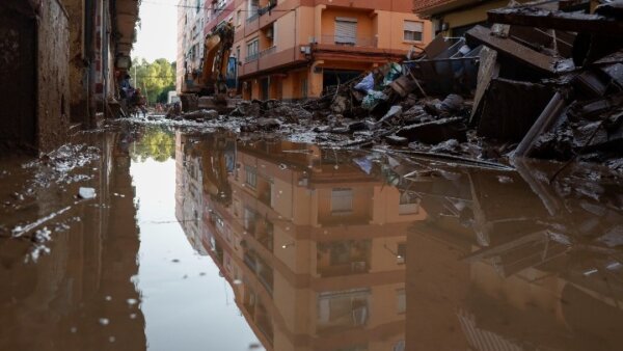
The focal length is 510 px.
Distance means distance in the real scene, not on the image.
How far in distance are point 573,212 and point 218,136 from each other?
270 inches

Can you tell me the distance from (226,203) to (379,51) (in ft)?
86.2

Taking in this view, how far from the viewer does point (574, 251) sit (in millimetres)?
2375

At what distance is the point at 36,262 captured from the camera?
1.86 metres

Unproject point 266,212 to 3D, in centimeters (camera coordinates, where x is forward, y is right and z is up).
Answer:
(302, -27, -22)

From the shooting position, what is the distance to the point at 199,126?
13.0m

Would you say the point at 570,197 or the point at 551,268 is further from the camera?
the point at 570,197

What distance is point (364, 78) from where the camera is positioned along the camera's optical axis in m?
15.3

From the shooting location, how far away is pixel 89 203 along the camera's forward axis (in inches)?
114

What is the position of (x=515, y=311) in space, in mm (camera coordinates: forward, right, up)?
(1700, 682, -453)

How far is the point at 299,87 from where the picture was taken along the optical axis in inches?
1261

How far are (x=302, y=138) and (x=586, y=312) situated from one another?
7.53 metres

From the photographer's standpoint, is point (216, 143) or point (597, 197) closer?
point (597, 197)

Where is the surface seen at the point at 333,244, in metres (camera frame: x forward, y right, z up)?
(2.43, 0.11, -0.33)

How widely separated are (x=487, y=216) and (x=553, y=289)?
1.17m

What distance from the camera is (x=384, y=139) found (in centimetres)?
793

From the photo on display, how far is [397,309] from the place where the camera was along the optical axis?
1.70 m

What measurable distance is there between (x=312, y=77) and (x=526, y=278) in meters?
27.5

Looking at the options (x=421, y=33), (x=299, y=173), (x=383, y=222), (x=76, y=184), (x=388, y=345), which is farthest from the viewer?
(x=421, y=33)

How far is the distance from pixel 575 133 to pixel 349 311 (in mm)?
5140

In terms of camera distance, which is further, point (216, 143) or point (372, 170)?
point (216, 143)

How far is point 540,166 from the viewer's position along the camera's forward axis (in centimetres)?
547

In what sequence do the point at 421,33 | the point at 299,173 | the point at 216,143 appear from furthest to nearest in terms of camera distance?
the point at 421,33
the point at 216,143
the point at 299,173
